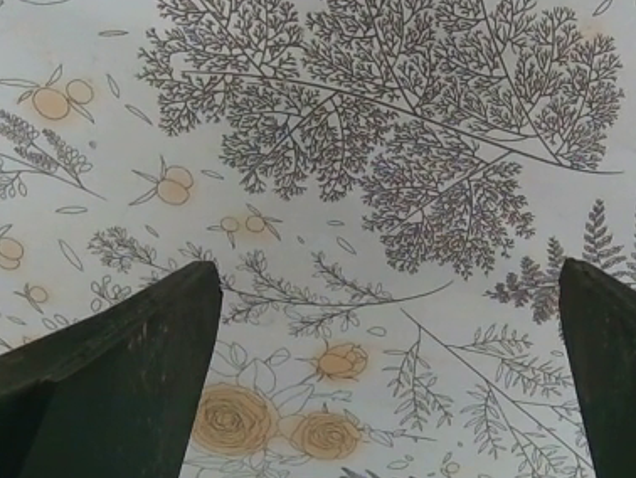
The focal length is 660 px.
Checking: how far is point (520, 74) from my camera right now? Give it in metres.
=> 0.204
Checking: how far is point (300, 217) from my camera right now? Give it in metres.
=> 0.236
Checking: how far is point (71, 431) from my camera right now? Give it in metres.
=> 0.088
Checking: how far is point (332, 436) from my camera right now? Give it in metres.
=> 0.284
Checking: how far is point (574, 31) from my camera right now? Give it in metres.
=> 0.195
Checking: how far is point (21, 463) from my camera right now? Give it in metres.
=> 0.077
